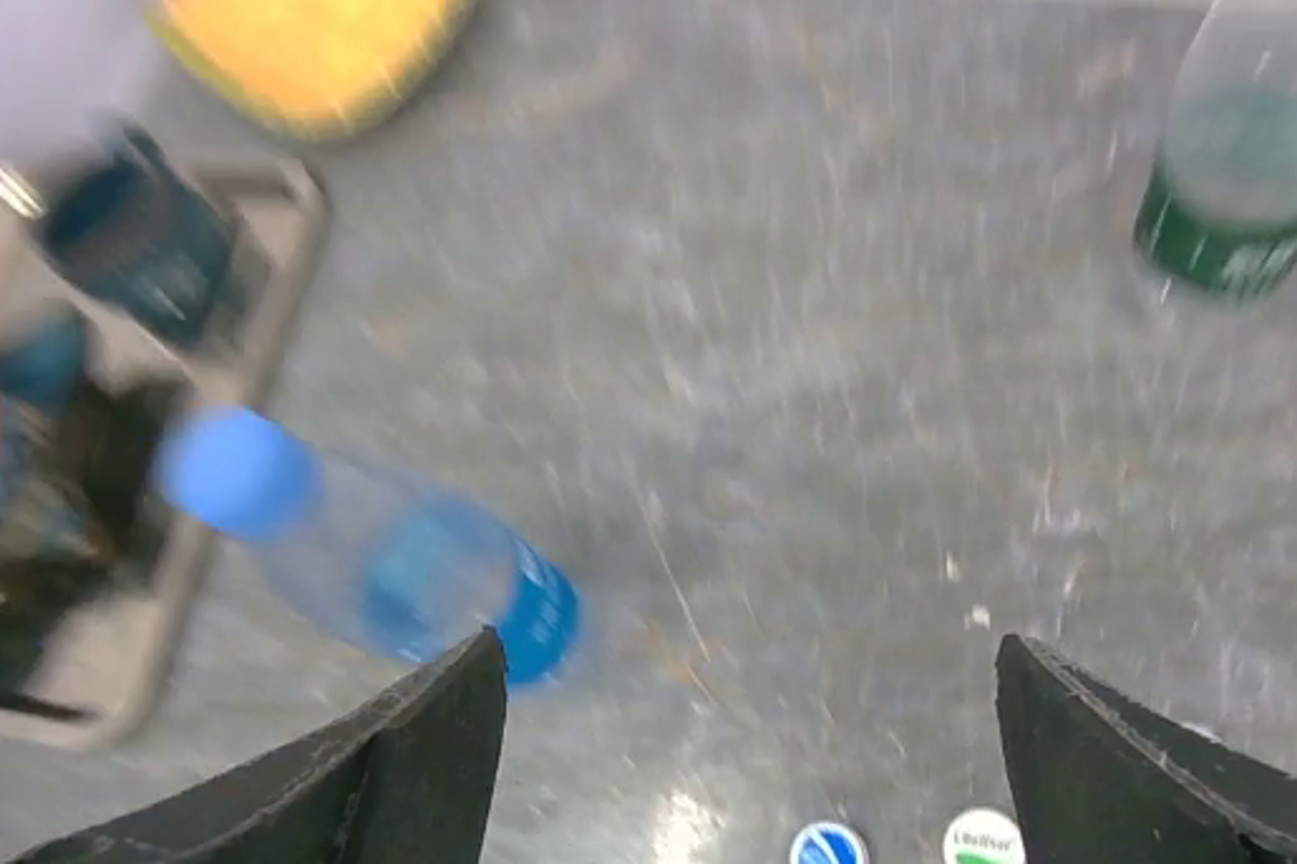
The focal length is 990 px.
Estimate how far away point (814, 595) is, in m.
0.446
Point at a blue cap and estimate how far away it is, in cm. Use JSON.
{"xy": [232, 469], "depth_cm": 25.9}
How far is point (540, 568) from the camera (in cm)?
38.2
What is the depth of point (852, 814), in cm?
41.3
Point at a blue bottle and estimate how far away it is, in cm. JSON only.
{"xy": [384, 557], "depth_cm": 30.3}
